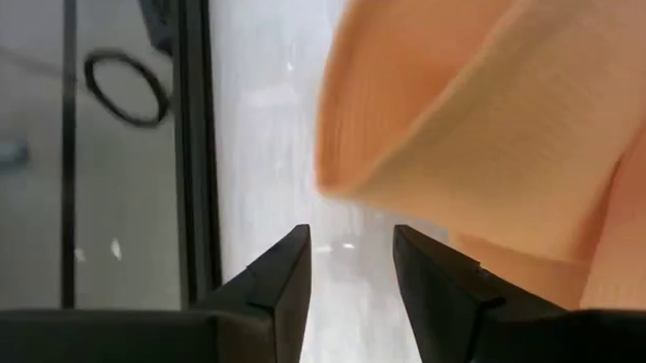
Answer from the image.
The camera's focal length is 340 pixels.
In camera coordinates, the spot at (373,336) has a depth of 8.0 inches.
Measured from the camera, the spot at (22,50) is 59.7 inches away.
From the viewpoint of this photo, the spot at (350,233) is 8.4 inches away.
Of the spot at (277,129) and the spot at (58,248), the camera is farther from the spot at (58,248).
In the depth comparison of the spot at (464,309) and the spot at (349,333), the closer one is the spot at (464,309).
